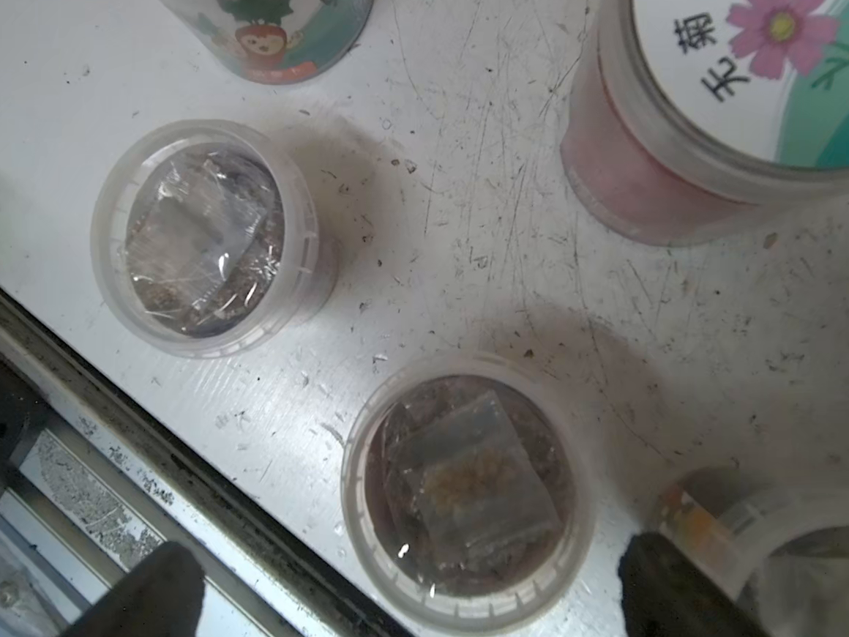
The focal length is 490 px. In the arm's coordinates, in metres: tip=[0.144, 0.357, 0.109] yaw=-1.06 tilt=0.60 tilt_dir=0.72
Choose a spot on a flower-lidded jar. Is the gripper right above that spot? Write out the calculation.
Flower-lidded jar: pixel (806, 39)
Where the gripper would land: (439, 459)
Error right in the picture ≈ 0.087 m
Error up in the picture ≈ 0.105 m
Picture right, in the arm's axes = (cos(yaw), sin(yaw)) = (cos(-1.06), sin(-1.06)) = (0.489, -0.872)
Picture up, in the arm's axes = (-sin(yaw), cos(yaw)) = (0.872, 0.489)
Move = error right × picture right + error up × picture up = 0.087 × (0.489, -0.872) + 0.105 × (0.872, 0.489) = (0.134, -0.025) m
Target = tip + move = (0.144, 0.357) + (0.134, -0.025) = (0.278, 0.332) m
Distance to move = √(0.134² + (-0.025)²) = 0.136 m
Lined up (within 0.02 m)? 0.136 ≥ 0.02, so no
